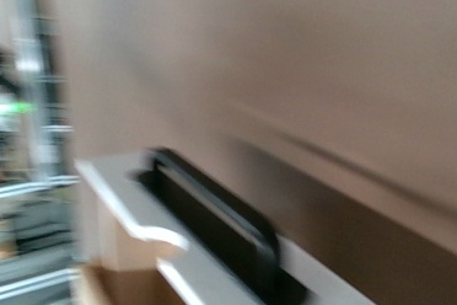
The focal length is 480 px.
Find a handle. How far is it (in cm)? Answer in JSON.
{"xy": [218, 230], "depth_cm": 31.8}
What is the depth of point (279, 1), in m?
0.435
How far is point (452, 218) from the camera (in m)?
0.325
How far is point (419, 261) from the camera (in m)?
0.357
